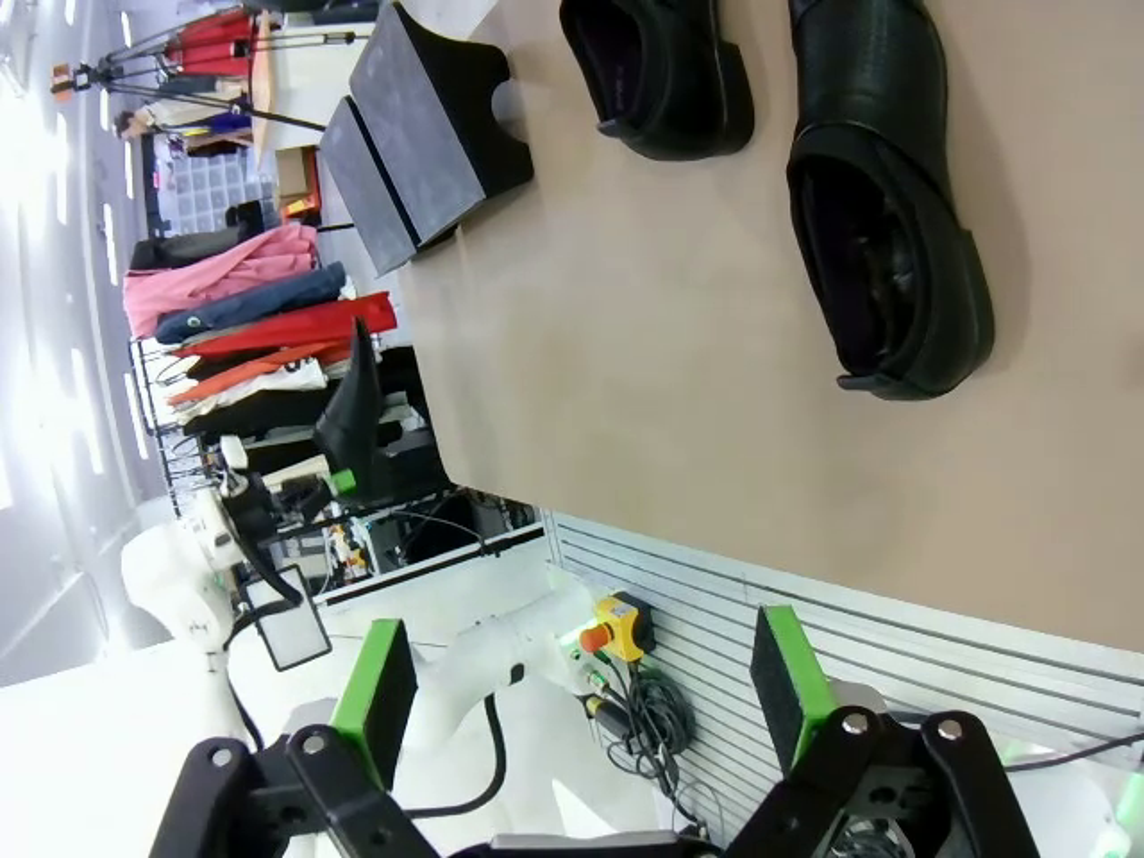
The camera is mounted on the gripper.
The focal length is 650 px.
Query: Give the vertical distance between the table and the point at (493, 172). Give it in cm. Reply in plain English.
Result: Relative to the table, the height of the point at (493, 172) is 4.8 cm.
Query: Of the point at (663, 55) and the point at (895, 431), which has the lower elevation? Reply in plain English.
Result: Of the point at (663, 55) and the point at (895, 431), the point at (895, 431) is lower.
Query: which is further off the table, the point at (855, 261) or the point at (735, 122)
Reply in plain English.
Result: The one that's higher is the point at (855, 261).
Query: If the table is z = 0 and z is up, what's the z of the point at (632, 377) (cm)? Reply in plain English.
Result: The point at (632, 377) is 0.0 cm above the table.
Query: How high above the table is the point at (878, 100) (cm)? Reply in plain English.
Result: Measured up from the table, the point at (878, 100) is at 6.8 cm.
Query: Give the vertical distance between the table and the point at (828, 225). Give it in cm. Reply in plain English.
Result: The point at (828, 225) is 6.6 cm above the table.
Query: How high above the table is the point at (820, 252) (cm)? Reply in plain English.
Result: Measured up from the table, the point at (820, 252) is at 7.5 cm.
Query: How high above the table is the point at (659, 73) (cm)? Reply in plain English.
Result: Relative to the table, the height of the point at (659, 73) is 7.9 cm.
